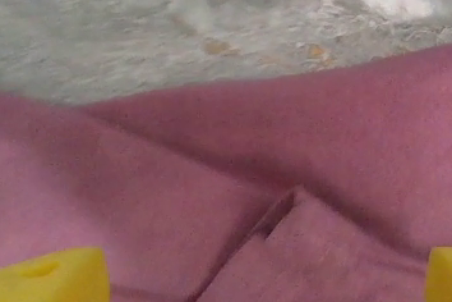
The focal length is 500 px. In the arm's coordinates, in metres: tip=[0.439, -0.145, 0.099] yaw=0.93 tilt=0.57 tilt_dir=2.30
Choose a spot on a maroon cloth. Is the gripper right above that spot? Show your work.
Maroon cloth: pixel (268, 215)
Where the gripper would land: (239, 221)
Offset right in the image: about 0.010 m
Offset up in the image: about 0.002 m
Image right, in the arm's axes = (cos(yaw), sin(yaw)) = (cos(0.93), sin(0.93)) = (0.598, 0.802)
Image up, in the arm's axes = (-sin(yaw), cos(yaw)) = (-0.802, 0.598)
Move = offset right * image right + offset up * image up = 0.010 * (0.598, 0.802) + 0.002 * (-0.802, 0.598) = (0.004, 0.009) m
New position = tip + move = (0.439, -0.145) + (0.004, 0.009) = (0.443, -0.136) m
Length of the move = sqrt(0.004^2 + 0.009^2) = 0.010 m
Lined up (within 0.02 m)? 0.010 < 0.02, so yes
